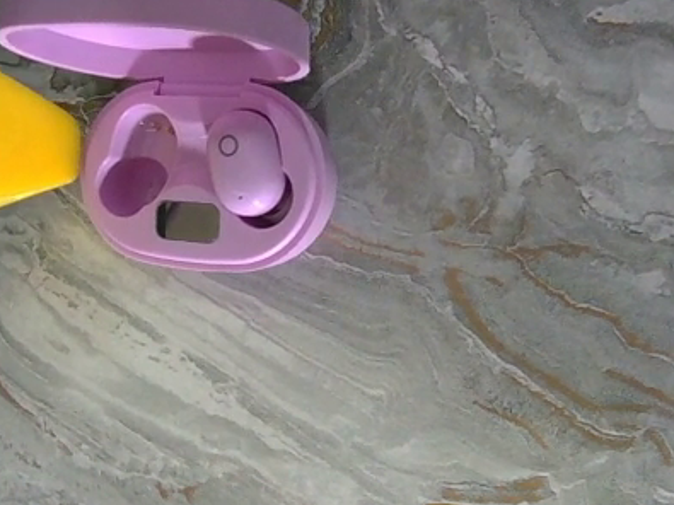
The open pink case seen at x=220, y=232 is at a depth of 15 centimeters.
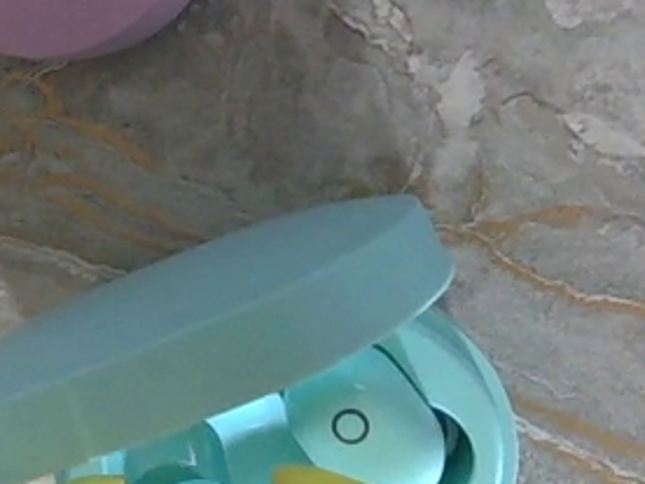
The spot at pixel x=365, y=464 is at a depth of 11 centimeters.
